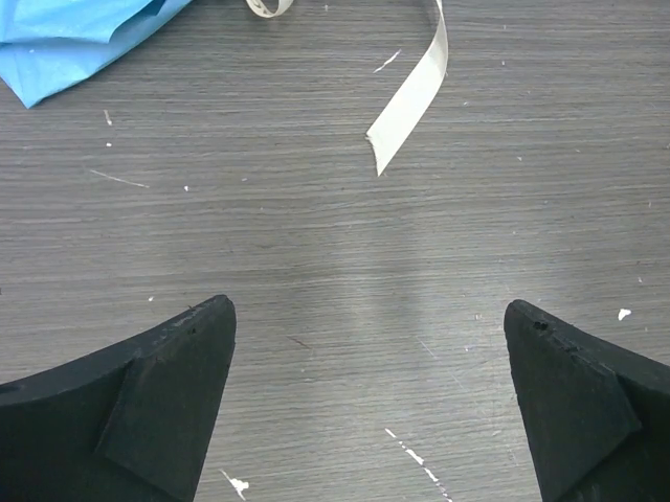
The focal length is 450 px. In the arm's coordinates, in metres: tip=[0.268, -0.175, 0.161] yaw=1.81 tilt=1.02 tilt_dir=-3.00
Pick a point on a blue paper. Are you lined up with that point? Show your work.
Blue paper: at (44, 41)
Spot straight below the gripper: (339, 312)
Error right in the image ≈ -0.172 m
Error up in the image ≈ 0.154 m
Image right, in the arm's axes = (cos(yaw), sin(yaw)) = (cos(1.81), sin(1.81)) = (-0.237, 0.972)
Image up, in the arm's axes = (-sin(yaw), cos(yaw)) = (-0.972, -0.237)
Move = error right * image right + error up * image up = -0.172 * (-0.237, 0.972) + 0.154 * (-0.972, -0.237) = (-0.109, -0.204) m
Goal = tip + move = (0.268, -0.175) + (-0.109, -0.204) = (0.159, -0.379) m
Length of the move = sqrt((-0.109)^2 + (-0.204)^2) = 0.231 m
Lined up (within 0.02 m)? 0.231 >= 0.02, so no
